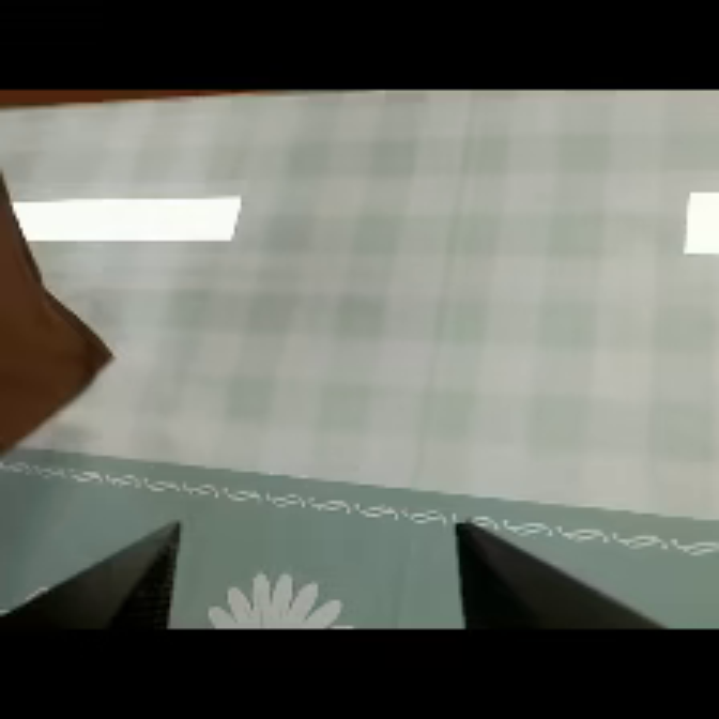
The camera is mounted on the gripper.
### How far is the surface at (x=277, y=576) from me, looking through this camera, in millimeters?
Approximately 528 millimeters.

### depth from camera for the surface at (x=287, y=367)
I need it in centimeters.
The surface at (x=287, y=367) sits about 59.1 centimeters away.

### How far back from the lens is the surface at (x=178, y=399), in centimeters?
The depth is 60.8 centimeters.

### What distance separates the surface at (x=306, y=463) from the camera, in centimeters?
It's about 55.6 centimeters away.

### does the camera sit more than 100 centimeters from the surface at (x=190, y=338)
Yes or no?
No.

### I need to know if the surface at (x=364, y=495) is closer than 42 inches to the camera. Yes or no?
Yes.

